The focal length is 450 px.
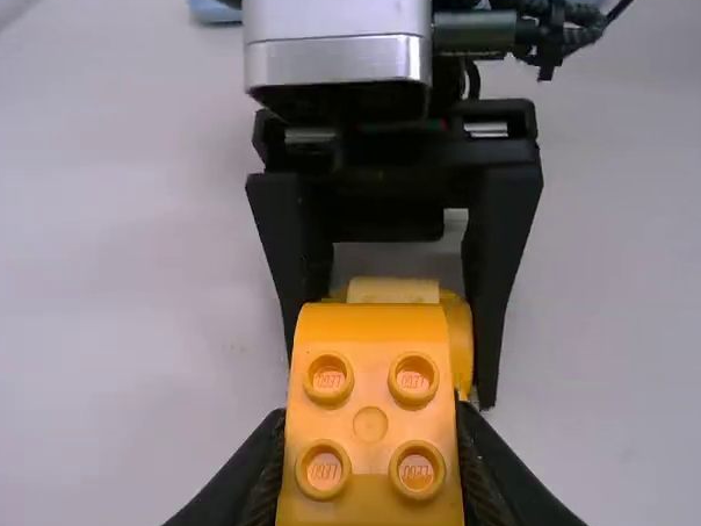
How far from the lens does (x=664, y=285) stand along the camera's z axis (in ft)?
0.642

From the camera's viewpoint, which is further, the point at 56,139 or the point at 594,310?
the point at 56,139

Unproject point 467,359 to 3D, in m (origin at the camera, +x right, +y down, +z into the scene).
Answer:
(0.037, 0.030, 0.141)

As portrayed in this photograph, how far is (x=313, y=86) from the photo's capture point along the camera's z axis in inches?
4.03

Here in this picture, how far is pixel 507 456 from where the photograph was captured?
68mm

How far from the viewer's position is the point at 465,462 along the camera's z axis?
0.076 m

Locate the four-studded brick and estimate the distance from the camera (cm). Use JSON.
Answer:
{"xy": [370, 389], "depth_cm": 9.2}

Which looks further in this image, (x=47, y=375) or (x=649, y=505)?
(x=47, y=375)

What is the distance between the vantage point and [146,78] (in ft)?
1.191

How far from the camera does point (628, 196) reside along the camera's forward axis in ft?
0.766

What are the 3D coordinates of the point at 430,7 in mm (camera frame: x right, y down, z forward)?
(17, -55, 97)

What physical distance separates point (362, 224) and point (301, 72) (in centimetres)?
10.5

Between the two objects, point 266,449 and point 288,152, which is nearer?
point 266,449

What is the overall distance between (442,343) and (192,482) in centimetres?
11.7

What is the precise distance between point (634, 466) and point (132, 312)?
212mm

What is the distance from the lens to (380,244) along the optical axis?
226 mm

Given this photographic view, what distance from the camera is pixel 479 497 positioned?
0.225 ft

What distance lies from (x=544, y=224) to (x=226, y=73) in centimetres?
26.7
